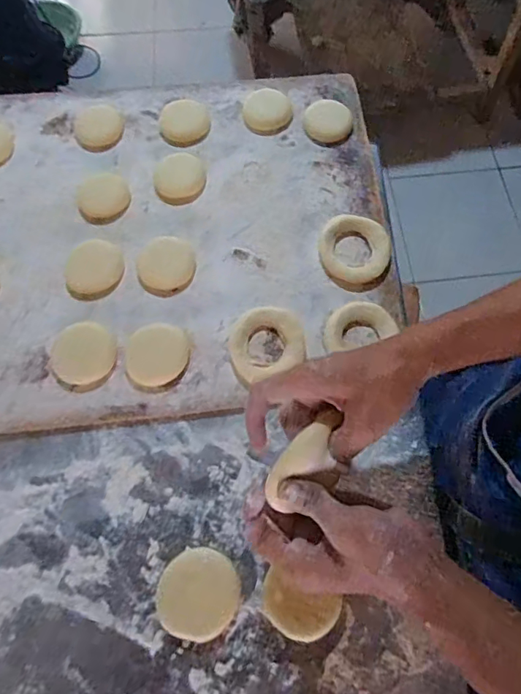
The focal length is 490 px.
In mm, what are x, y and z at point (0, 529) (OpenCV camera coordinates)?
(-226, 153, 502)

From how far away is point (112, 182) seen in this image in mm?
574

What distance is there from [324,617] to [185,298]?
1.039 ft

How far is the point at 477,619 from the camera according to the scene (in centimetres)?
34.3

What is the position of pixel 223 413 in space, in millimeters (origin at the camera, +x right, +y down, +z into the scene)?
(-33, 58, 505)

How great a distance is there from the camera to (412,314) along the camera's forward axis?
0.720 meters

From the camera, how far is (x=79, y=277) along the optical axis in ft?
1.748

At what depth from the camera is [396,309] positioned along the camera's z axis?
1.677ft

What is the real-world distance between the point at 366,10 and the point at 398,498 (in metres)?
1.798

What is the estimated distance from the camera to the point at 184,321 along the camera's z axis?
52.7 centimetres

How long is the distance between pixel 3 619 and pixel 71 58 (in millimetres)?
1645

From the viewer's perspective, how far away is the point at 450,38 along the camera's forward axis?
5.106ft

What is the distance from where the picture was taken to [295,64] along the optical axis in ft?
5.461

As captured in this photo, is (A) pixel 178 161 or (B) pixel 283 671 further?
(A) pixel 178 161

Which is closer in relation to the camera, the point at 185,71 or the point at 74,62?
the point at 74,62

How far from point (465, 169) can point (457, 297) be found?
1.545ft

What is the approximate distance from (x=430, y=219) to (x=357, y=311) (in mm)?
1231

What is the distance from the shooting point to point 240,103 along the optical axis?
593 millimetres

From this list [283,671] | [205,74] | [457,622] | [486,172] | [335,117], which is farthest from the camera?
[205,74]

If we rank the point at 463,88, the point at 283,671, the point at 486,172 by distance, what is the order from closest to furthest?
the point at 283,671, the point at 486,172, the point at 463,88

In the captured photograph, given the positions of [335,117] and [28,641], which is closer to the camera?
[28,641]

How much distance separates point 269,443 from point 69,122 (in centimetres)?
46.3

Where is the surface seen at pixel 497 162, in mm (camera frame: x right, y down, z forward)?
(799, -624, 1502)
